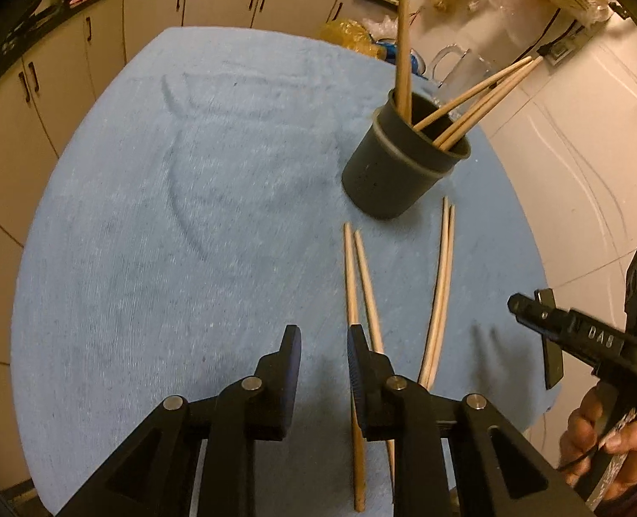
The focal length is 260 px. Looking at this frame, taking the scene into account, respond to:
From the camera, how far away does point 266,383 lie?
0.08 meters

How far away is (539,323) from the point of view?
0.15 m

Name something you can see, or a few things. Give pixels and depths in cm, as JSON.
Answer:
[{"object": "dark cup", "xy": [393, 169], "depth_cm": 18.8}, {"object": "blue cloth", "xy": [178, 237], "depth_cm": 17.5}]

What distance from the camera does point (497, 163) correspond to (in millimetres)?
427

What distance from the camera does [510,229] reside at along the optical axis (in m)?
0.34

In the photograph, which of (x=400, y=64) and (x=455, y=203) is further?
(x=455, y=203)

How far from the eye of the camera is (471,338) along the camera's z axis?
227 millimetres

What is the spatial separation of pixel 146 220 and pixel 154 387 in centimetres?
12.2

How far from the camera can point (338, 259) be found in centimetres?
21.2

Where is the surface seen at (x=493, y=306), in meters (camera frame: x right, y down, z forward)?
(0.207, 0.056, 0.257)

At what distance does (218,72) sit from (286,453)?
16.16 inches

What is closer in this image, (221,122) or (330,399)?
(330,399)

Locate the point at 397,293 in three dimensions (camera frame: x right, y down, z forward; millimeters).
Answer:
(68, 30, 218)

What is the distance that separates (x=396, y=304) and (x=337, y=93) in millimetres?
294

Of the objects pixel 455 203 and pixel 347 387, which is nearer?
pixel 347 387

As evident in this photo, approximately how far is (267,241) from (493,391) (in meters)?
0.28

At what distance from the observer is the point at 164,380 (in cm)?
13.4

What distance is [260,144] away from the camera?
0.23m
